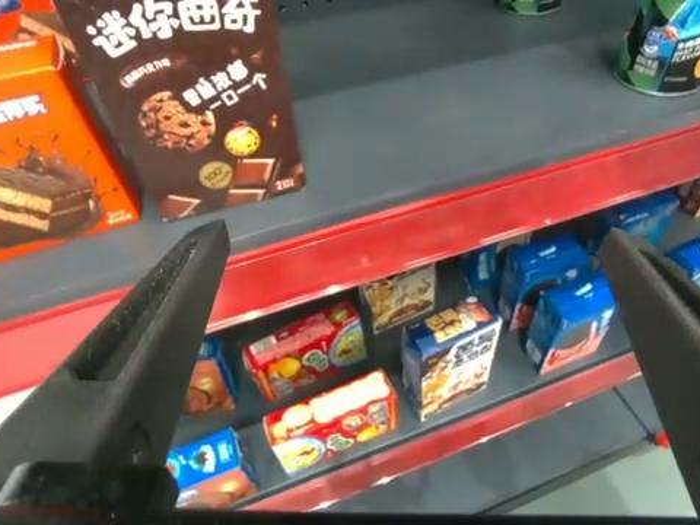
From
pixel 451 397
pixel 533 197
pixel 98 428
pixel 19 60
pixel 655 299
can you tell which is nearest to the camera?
pixel 98 428

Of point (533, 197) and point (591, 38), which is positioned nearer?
point (533, 197)

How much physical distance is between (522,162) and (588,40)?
19.7 centimetres

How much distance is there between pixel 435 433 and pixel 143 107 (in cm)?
49.3

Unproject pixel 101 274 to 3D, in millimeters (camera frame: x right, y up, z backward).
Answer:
(-129, -6, -258)

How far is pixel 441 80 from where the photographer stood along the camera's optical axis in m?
0.378

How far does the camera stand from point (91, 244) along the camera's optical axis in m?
0.272

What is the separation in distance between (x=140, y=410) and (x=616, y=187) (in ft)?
1.104

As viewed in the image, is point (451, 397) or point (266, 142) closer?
point (266, 142)

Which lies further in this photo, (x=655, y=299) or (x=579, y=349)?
(x=579, y=349)

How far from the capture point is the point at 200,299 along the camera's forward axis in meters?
0.111

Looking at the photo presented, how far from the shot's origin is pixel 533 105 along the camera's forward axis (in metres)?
0.349

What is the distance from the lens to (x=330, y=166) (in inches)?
12.16

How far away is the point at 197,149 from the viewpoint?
0.817 feet

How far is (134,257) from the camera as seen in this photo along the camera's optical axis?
264 millimetres

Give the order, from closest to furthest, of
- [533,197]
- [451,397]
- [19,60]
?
[19,60], [533,197], [451,397]

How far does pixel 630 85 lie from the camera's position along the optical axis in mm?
356

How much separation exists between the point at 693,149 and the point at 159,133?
1.165 feet

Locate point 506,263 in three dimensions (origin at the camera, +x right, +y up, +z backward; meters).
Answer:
(0.210, 0.000, -0.636)

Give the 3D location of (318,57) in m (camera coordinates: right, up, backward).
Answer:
(-0.026, 0.174, -0.412)

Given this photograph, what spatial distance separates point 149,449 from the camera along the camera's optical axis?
3.47 inches

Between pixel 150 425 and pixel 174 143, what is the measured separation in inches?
7.28

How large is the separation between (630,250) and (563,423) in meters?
0.933
